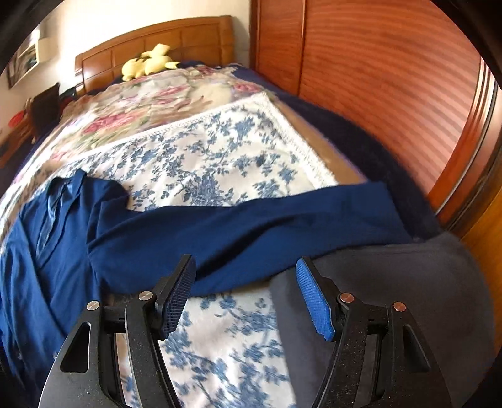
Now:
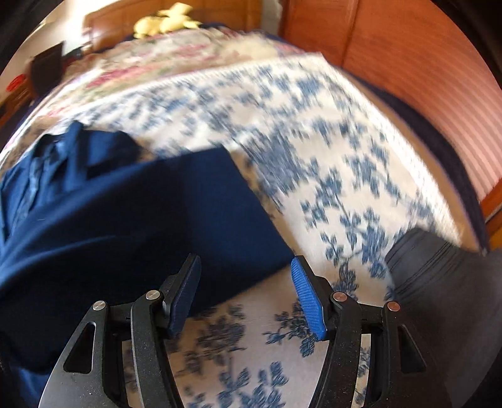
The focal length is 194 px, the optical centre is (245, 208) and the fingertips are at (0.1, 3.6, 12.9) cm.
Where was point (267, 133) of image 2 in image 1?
[200, 175]
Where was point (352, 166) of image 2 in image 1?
[259, 188]
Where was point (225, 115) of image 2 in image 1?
[178, 162]
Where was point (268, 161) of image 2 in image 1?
[198, 194]
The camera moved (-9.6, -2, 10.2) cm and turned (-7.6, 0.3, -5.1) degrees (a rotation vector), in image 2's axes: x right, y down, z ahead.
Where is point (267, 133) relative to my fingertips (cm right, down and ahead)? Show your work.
Match in image 1: (200, 175)
Lens distortion: small
With the camera's turn undone = (200, 175) rotated by (7.6, -0.3, 5.1) degrees = (202, 144)
Parallax in x = 202 − 267 = -65 px
Pixels from centre = 202 − 245 = -43 px
Depth = (focal length × move right − pixels from centre × move ahead) / parallax = (194 × (-9.6) − (-43) × 10.2) / (-65) = (-1862.4 − (-438.6)) / (-65) = -1423.8 / (-65) = 21.9 cm
Right of the camera ≈ 2.6 cm
Down from the camera ≈ -8.9 cm
Offset = (right, down, depth) − fingertips = (2.6, -8.9, 21.9) − (0.1, 3.6, 12.9) = (2.5, -12.5, 9.0) cm
Between the fingers? no
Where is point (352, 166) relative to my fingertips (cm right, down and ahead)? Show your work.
Match in image 1: (259, 188)
Lens distortion: too large to triangulate
Depth ≈ 18.9 cm
Right of the camera ≈ 12.0 cm
Down from the camera ≈ -4.7 cm
Offset = (right, down, depth) − fingertips = (12.0, -4.7, 18.9) − (0.1, 3.6, 12.9) = (11.9, -8.3, 6.0) cm
Between the fingers? no
